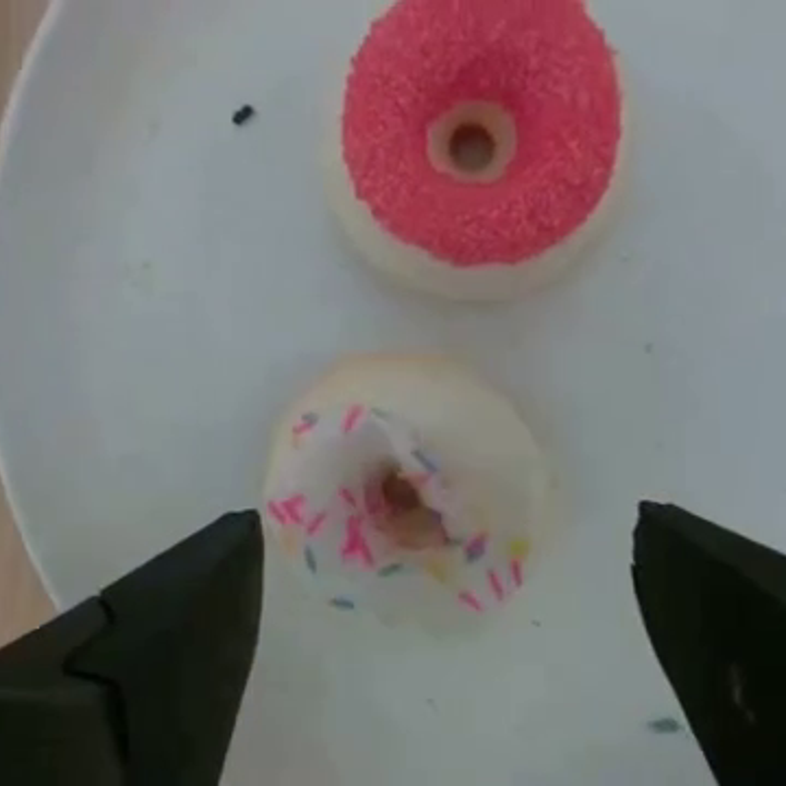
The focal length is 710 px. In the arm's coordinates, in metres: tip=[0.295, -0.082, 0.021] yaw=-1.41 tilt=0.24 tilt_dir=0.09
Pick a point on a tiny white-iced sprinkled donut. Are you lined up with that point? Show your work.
Tiny white-iced sprinkled donut: at (407, 492)
Going straight down, the gripper lands at: (435, 506)
Error right in the image: about -0.005 m
Error up in the image: about 0.002 m
Image right, in the arm's axes = (cos(yaw), sin(yaw)) = (cos(-1.41), sin(-1.41)) = (0.160, -0.987)
Image up, in the arm's axes = (-sin(yaw), cos(yaw)) = (0.987, 0.160)
Move = error right * image right + error up * image up = -0.005 * (0.160, -0.987) + 0.002 * (0.987, 0.160) = (0.001, 0.005) m
Goal = tip + move = (0.295, -0.082) + (0.001, 0.005) = (0.296, -0.077) m
Distance to move = sqrt(0.001^2 + 0.005^2) = 0.005 m
Lined up (within 0.02 m)? 0.005 < 0.02, so yes
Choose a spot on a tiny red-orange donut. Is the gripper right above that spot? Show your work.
Tiny red-orange donut: at (479, 145)
Going straight down, the gripper lands at: (435, 506)
Error right in the image: about 0.006 m
Error up in the image: about 0.059 m
Image right, in the arm's axes = (cos(yaw), sin(yaw)) = (cos(-1.41), sin(-1.41)) = (0.160, -0.987)
Image up, in the arm's axes = (-sin(yaw), cos(yaw)) = (0.987, 0.160)
Move = error right * image right + error up * image up = 0.006 * (0.160, -0.987) + 0.059 * (0.987, 0.160) = (0.059, 0.004) m
Goal = tip + move = (0.295, -0.082) + (0.059, 0.004) = (0.354, -0.078) m
Distance to move = sqrt(0.059^2 + 0.004^2) = 0.059 m
Lined up (within 0.02 m)? 0.059 >= 0.02, so no
